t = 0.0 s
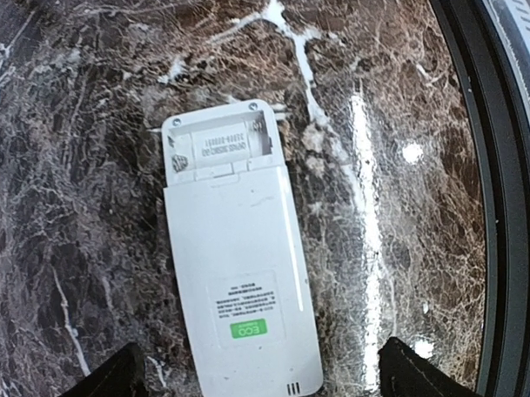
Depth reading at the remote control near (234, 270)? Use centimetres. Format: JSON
{"answer_cm": 12}

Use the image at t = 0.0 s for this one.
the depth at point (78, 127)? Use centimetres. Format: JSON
{"answer_cm": 15}

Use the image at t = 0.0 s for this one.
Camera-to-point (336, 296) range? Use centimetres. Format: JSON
{"answer_cm": 13}

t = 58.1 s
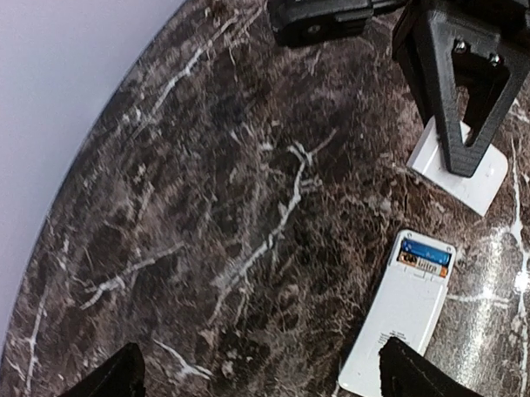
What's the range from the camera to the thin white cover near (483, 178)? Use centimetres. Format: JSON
{"answer_cm": 13}

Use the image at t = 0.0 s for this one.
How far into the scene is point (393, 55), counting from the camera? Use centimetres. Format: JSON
{"answer_cm": 15}

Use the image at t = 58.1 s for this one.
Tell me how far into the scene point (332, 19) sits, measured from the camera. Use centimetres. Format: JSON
{"answer_cm": 13}

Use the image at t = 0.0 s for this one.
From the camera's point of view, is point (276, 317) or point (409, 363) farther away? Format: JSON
{"answer": "point (276, 317)"}

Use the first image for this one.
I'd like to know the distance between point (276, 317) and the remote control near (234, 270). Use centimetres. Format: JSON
{"answer_cm": 3}

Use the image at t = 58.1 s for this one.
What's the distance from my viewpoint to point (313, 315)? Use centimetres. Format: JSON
{"answer_cm": 23}

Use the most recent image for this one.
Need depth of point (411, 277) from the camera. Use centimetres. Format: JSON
{"answer_cm": 21}

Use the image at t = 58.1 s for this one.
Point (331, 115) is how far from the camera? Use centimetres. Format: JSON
{"answer_cm": 31}

